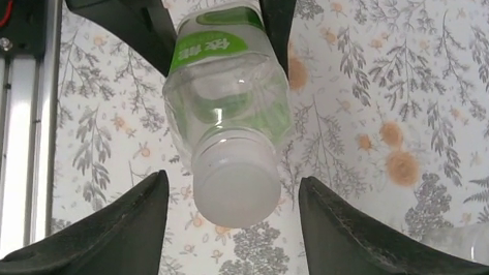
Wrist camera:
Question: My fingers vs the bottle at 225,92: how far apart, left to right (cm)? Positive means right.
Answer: -0.4

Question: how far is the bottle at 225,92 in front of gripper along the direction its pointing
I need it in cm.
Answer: 4.5

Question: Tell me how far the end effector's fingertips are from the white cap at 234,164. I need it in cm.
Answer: 1.4

